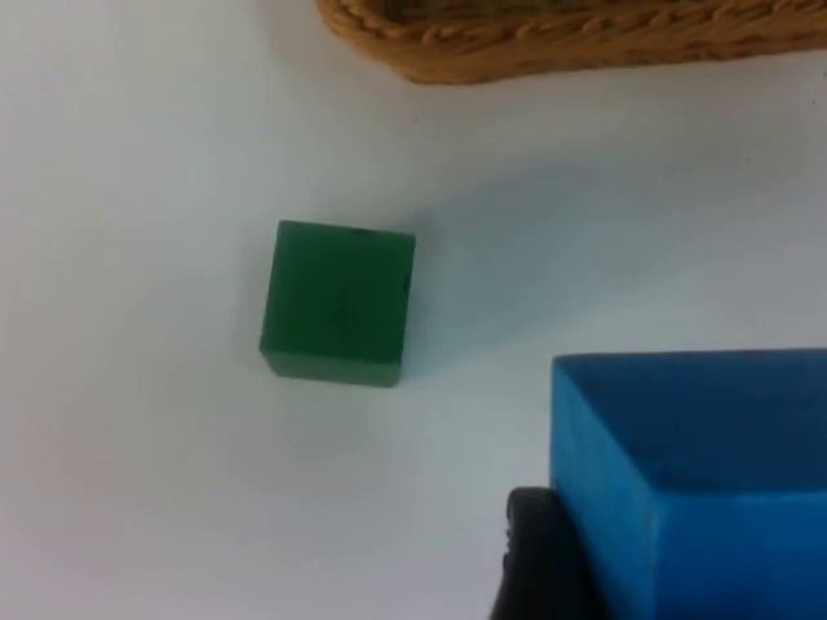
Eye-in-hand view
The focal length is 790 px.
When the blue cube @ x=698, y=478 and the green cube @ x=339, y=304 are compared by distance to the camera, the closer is the blue cube.
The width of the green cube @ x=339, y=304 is 4.9 centimetres.
